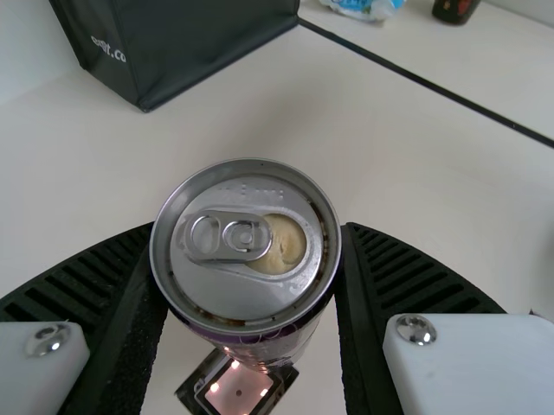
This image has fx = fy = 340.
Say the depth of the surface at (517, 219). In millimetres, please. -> 336
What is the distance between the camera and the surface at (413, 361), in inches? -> 2.5
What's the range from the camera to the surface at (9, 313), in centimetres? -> 7.7
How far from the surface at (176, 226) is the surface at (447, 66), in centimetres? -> 50.3
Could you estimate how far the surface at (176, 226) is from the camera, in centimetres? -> 10.8
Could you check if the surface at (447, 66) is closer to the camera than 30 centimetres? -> No.
